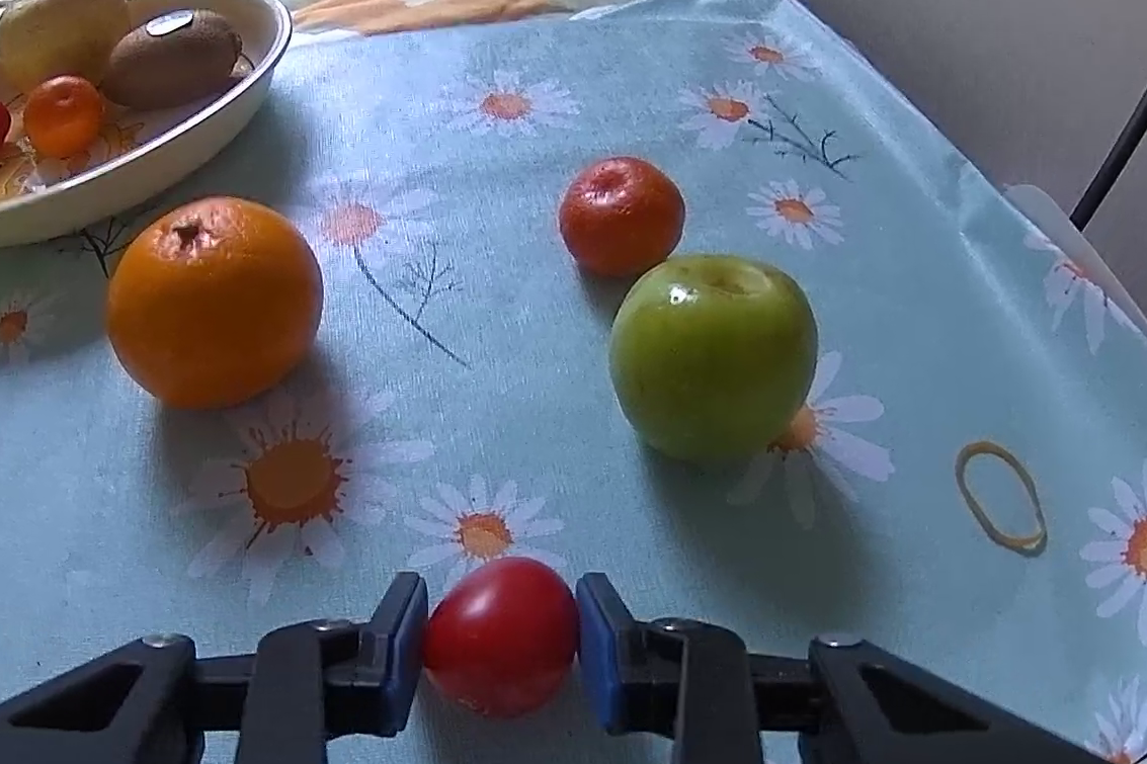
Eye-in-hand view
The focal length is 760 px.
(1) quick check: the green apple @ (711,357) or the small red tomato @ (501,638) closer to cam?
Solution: The small red tomato
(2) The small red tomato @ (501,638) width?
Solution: Around 26 mm
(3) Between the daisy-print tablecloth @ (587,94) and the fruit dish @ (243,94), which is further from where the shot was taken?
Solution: The daisy-print tablecloth
